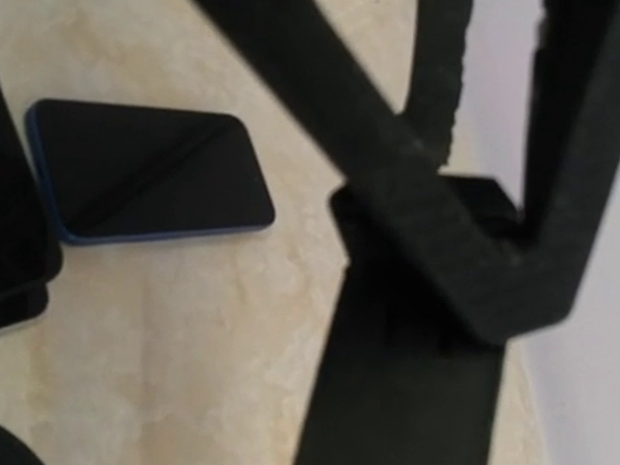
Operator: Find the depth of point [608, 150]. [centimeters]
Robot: Roughly 8.9 cm.
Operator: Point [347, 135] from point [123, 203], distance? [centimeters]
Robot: About 28.7 cm, straight-line.
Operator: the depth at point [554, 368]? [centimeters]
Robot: The depth is 66.6 cm.
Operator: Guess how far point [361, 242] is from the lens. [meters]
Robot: Approximately 0.101 m.
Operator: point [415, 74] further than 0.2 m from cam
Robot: no
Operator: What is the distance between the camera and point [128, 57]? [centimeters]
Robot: Estimated at 40.5 cm.
